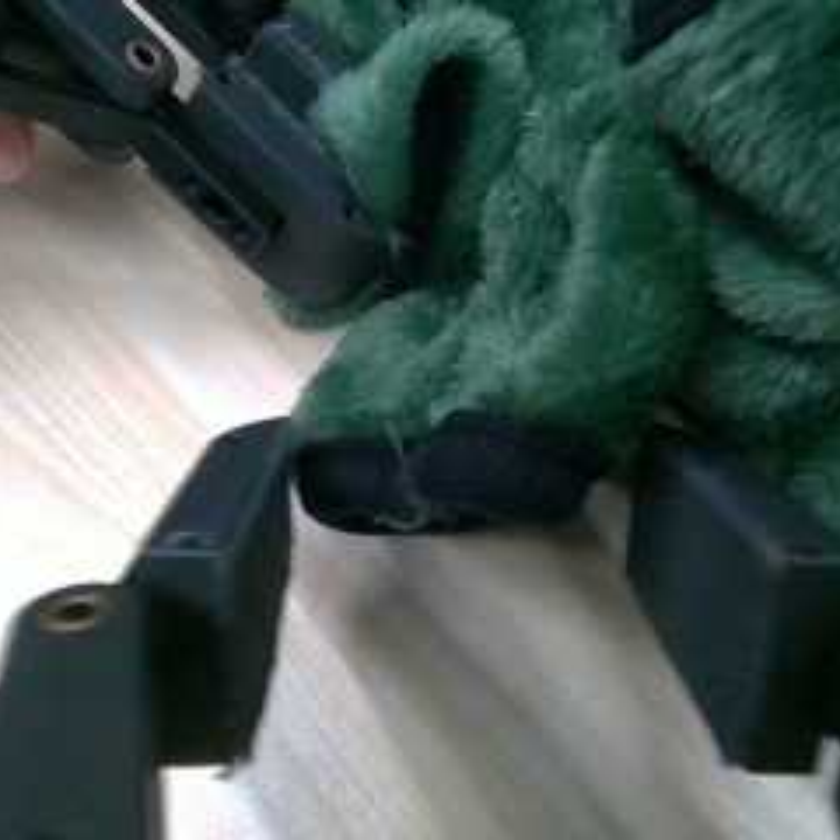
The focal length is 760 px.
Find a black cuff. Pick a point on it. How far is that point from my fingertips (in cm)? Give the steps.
Where the fingertips would meet: at (447, 464), depth ≈ 11.2 cm
Black cuff: at (442, 477), depth ≈ 10.0 cm
Ahead = object depth - fingertip depth = 10.0 - 11.2 = -1.2 cm
Right of the fingertips ≈ -0.2 cm
Down from the fingertips ≈ 0.1 cm
Total distance = √(ahead² + right² + down²) = √((-1.2)² + (-0.2)² + 0.1²) = 1.2 cm
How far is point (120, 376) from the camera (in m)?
0.150
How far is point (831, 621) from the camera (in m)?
0.066
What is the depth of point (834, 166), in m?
0.086
